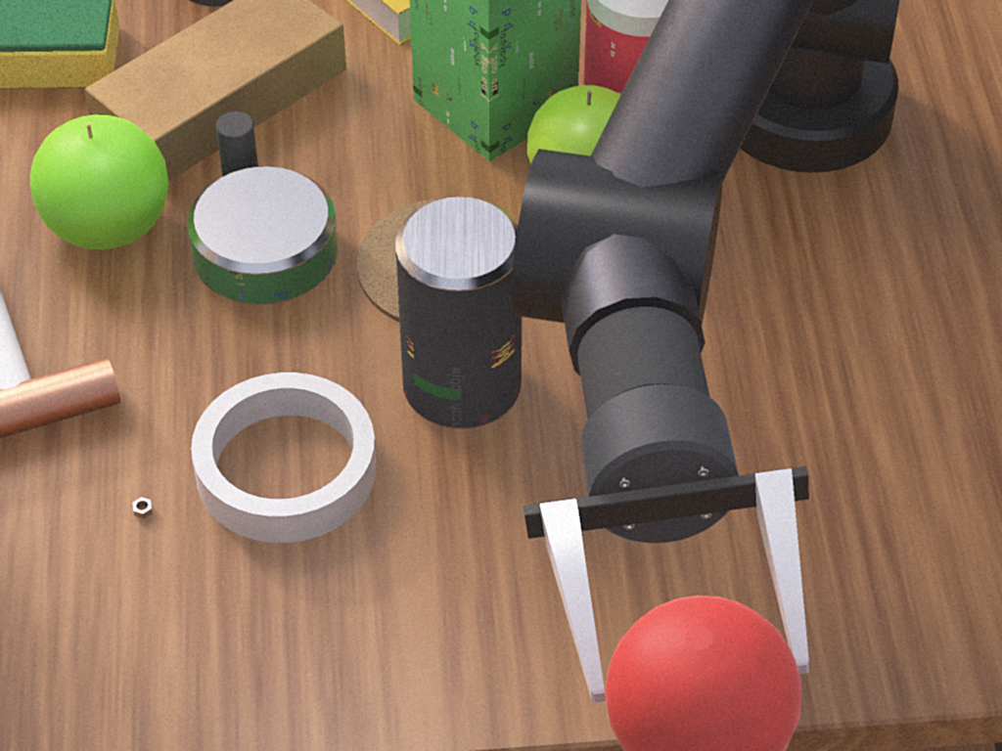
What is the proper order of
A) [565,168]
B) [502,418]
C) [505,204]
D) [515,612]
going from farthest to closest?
[505,204]
[502,418]
[515,612]
[565,168]

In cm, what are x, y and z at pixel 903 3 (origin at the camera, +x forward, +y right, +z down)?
(147.5, 26.2, -24.2)

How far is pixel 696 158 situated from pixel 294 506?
0.286 m

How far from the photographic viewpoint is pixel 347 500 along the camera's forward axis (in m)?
1.197

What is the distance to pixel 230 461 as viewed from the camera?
1235 millimetres

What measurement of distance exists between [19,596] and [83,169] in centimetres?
25.4

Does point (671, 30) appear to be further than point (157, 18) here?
No

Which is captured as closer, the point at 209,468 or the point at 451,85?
the point at 209,468

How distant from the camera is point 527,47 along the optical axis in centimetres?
133.6

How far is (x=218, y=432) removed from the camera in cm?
122.5

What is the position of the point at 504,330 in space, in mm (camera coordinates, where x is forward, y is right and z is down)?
(1195, 2, -24)

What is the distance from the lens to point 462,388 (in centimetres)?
121.7

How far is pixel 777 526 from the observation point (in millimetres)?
950

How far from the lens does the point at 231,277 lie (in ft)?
4.225

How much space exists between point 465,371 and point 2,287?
296 mm

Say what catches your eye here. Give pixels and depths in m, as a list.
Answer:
- nut (140, 504): 1.213 m
- can (263, 236): 1.294 m

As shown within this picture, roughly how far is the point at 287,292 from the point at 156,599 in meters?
0.212

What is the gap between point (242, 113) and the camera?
134.1 centimetres
